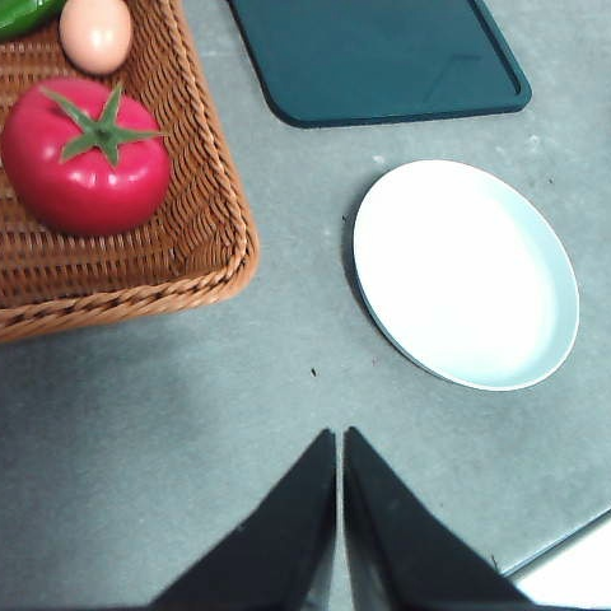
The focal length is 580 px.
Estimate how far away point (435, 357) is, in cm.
39.9
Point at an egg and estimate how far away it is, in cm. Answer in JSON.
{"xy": [96, 33], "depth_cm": 35.5}
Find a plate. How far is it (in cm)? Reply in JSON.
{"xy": [463, 271], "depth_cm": 44.0}
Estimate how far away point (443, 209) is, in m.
0.46
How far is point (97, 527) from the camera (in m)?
0.29
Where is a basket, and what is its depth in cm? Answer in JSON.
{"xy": [209, 242], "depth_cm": 32.8}
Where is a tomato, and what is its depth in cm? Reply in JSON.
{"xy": [84, 155], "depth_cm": 28.4}
